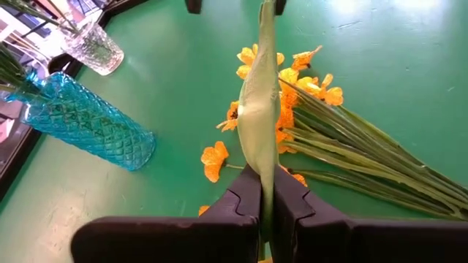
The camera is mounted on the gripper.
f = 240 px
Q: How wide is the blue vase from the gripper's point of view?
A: 0.051 metres
